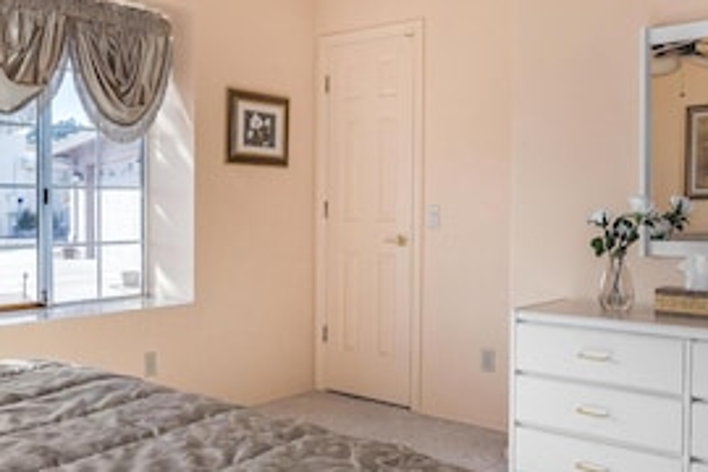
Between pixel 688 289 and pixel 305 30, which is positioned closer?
pixel 688 289

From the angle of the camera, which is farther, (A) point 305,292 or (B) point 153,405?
(A) point 305,292

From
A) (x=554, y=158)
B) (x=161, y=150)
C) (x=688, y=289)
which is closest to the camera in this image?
(x=688, y=289)

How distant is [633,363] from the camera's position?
2823 millimetres

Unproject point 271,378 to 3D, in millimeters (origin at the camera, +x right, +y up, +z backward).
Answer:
(-485, -822, -4659)

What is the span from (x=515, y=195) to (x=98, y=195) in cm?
206

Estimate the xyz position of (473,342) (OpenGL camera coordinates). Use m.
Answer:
(0.61, -0.55, -4.29)

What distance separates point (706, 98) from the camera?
3138mm

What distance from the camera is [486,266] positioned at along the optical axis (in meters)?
4.24

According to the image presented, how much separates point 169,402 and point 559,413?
162 centimetres

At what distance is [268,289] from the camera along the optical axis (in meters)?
4.62

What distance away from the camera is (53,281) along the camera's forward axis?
3852 mm

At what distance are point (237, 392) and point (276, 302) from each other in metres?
0.56

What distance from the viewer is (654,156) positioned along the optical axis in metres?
3.28

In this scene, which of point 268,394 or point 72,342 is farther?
point 268,394

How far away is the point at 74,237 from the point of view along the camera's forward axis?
3955 millimetres

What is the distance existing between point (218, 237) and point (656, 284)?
2.20 meters

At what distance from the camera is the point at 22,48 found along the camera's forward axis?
3.46 meters

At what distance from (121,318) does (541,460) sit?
6.64 ft

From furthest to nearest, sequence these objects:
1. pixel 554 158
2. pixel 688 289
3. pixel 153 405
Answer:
pixel 554 158
pixel 688 289
pixel 153 405

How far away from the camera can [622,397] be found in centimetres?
285

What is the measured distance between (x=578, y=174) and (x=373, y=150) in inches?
56.2

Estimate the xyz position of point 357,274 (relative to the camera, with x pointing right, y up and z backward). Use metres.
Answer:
(0.01, -0.22, -4.76)
